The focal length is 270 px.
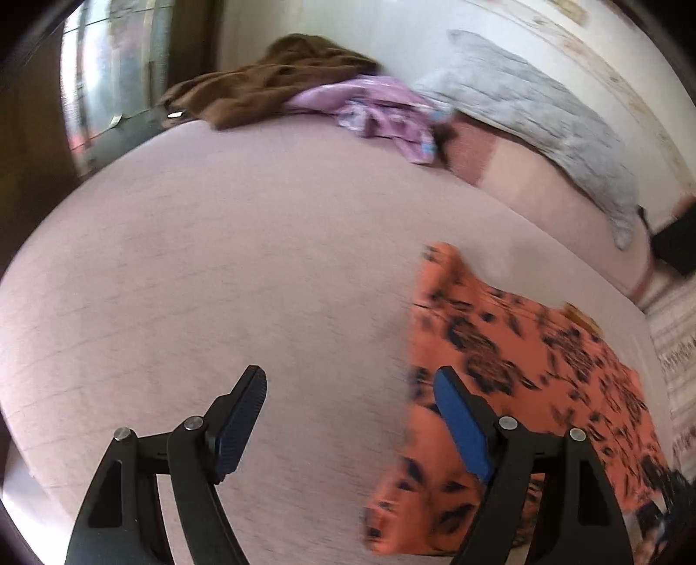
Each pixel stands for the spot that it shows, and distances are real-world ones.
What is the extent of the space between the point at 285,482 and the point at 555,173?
687 millimetres

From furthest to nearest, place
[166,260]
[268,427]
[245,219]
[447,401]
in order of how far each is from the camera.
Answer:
[245,219] > [166,260] > [268,427] > [447,401]

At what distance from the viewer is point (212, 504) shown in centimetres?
4.1

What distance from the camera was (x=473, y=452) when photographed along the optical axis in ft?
0.224

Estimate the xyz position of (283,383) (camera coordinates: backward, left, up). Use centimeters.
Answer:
(-16.8, 4.3, -5.7)

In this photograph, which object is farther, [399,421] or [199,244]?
[199,244]

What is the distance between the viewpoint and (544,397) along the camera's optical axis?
0.181 meters

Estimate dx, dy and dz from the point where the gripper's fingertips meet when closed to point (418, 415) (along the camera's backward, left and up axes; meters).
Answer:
(-0.011, -0.042, -0.034)

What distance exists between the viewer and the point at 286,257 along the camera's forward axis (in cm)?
23.4

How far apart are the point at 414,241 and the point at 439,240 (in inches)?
1.57

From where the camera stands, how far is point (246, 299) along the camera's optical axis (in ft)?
0.653

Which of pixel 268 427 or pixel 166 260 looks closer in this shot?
pixel 268 427

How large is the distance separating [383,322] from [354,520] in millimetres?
153

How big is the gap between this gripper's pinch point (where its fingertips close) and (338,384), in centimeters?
5.3

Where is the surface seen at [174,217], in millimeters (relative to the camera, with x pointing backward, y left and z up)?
(-232, 185, 87)

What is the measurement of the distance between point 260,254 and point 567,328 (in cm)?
35.0

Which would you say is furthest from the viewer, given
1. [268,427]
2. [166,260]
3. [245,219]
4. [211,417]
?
[245,219]

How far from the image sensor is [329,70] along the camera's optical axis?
433 mm

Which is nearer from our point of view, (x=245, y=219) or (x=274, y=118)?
(x=245, y=219)

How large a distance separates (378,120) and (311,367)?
0.432 m

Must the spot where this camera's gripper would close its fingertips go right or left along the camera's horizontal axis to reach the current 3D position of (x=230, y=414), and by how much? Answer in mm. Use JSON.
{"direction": "left", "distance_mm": 38}

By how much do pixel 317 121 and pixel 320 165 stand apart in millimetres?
179

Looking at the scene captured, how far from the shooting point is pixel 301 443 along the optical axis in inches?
5.79

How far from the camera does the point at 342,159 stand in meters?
0.376

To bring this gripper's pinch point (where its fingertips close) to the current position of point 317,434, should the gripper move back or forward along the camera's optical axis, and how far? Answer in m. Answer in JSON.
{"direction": "forward", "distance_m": 0.023}

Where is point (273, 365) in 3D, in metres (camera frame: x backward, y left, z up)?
(-0.173, 0.050, -0.046)

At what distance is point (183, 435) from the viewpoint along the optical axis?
0.201ft
